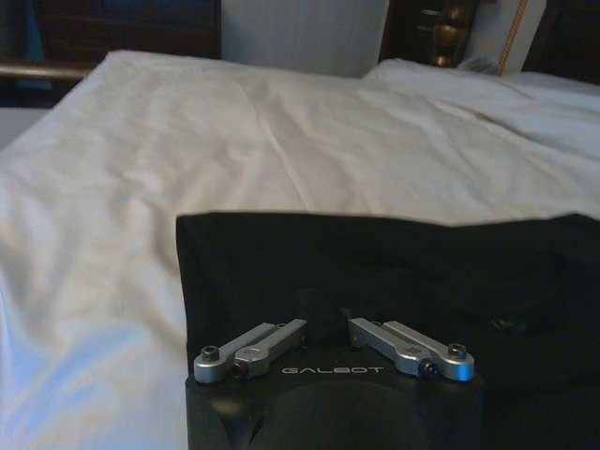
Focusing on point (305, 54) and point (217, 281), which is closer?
point (217, 281)

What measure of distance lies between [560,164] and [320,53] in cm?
306.0

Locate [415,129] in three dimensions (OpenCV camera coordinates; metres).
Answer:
(0.256, -0.225, 0.828)

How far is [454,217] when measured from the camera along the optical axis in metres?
0.51

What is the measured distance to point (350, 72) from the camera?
11.708 ft

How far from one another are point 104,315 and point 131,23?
9.222ft

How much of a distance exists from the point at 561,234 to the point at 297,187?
331 millimetres

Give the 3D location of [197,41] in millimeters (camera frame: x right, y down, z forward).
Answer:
(-743, -1346, 2628)

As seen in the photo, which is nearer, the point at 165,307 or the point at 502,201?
the point at 165,307

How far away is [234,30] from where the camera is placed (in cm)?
311.2

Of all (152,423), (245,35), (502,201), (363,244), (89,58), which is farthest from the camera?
(245,35)

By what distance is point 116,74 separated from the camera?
1.05 m

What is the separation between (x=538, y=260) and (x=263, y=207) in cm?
30.8

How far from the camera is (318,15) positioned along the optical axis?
10.639 feet

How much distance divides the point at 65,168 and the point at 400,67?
4.729 feet

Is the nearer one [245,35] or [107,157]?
[107,157]

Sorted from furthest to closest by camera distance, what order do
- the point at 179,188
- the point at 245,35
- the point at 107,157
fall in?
1. the point at 245,35
2. the point at 107,157
3. the point at 179,188

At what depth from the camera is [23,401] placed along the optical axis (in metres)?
0.23

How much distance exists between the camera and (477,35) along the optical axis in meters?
2.41

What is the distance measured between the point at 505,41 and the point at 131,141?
243.6 centimetres

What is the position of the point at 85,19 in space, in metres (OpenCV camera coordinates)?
(-1.395, -1.366, 2.377)

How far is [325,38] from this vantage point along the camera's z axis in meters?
3.36

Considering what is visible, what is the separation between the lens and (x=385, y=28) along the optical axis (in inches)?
133.63
